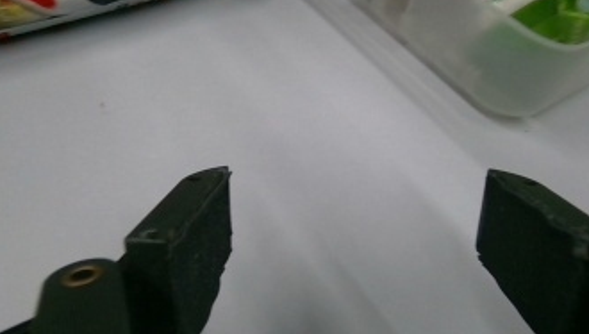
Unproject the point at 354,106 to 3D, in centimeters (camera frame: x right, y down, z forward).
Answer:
(3.0, -3.0, 19.3)

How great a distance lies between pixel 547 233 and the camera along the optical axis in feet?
0.235

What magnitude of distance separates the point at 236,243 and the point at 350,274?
0.043 metres

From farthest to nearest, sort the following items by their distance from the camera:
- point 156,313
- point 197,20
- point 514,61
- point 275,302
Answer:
point 197,20
point 514,61
point 275,302
point 156,313

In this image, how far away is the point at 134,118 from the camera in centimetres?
17.9

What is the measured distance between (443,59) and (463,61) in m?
0.013

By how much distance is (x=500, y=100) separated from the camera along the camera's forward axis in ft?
0.599

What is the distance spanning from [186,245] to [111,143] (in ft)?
0.384

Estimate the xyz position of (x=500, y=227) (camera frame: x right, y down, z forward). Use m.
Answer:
(0.048, 0.014, 0.087)

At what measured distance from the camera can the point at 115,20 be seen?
22.2 centimetres

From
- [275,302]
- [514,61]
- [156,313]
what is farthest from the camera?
[514,61]

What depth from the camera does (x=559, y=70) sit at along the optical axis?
158mm

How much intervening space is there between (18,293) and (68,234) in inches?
0.89

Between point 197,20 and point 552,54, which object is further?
point 197,20

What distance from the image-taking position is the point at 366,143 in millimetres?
178

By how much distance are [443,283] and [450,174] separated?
5.2 centimetres

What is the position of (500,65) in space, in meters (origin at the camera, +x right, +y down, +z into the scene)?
(0.095, -0.047, 0.172)

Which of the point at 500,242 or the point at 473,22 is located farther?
the point at 473,22

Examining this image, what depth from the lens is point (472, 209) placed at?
159 millimetres

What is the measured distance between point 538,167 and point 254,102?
13.9 cm

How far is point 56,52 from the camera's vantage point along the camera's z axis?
20.2 centimetres

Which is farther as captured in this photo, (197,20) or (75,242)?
(197,20)

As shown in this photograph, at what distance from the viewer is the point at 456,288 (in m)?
0.138
